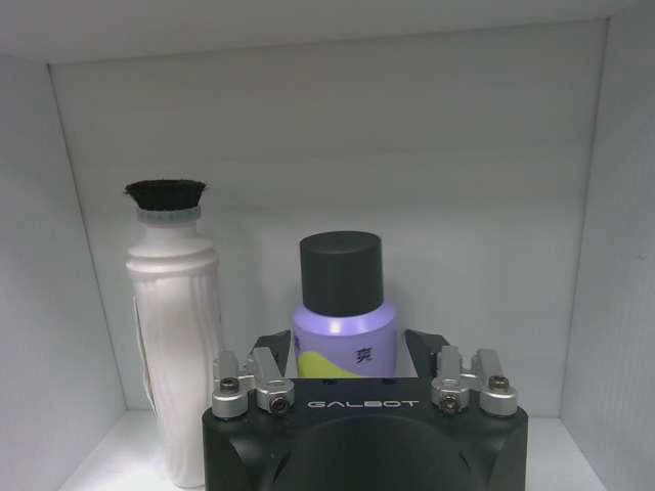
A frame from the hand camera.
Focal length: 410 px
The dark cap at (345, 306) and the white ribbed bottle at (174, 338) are 8cm apart.
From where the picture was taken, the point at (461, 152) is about 21cm away.
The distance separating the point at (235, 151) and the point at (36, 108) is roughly 10cm.
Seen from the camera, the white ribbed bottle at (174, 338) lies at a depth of 18cm.
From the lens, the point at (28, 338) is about 20cm away.
